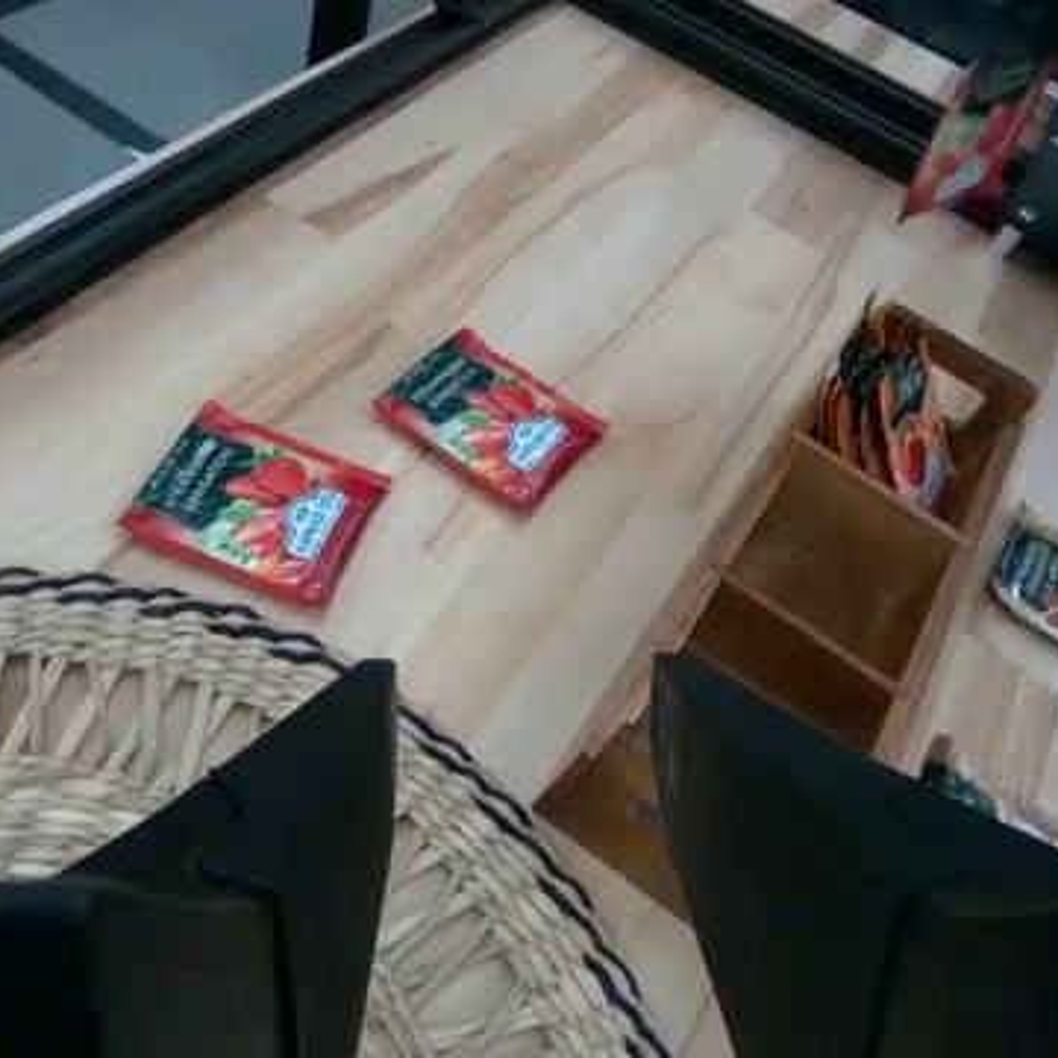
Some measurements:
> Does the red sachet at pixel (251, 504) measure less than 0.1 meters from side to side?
yes
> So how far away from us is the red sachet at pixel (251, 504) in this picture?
32.9 centimeters
